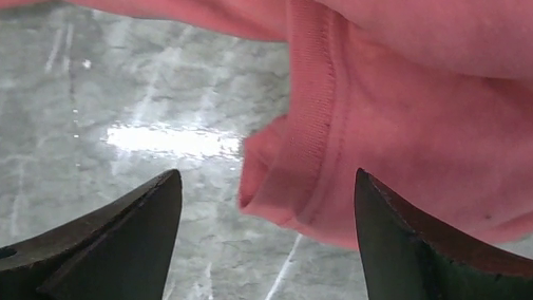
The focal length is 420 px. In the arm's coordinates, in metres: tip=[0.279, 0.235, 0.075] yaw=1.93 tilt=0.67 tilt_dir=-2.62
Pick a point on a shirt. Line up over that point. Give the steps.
Shirt: at (304, 154)
Spot straight below the gripper: (274, 167)
Offset right in the image ≈ 0.013 m
Offset up in the image ≈ 0.006 m
Image right, in the arm's axes = (cos(yaw), sin(yaw)) = (cos(1.93), sin(1.93)) = (-0.352, 0.936)
Image up, in the arm's axes = (-sin(yaw), cos(yaw)) = (-0.936, -0.352)
Move = offset right · image right + offset up · image up = 0.013 · (-0.352, 0.936) + 0.006 · (-0.936, -0.352) = (-0.010, 0.010) m
New position = tip + move = (0.279, 0.235) + (-0.010, 0.010) = (0.269, 0.245) m
Distance to move = √((-0.010)² + 0.010²) = 0.014 m
Lined up already (within 0.02 m)? 0.014 < 0.02, so yes
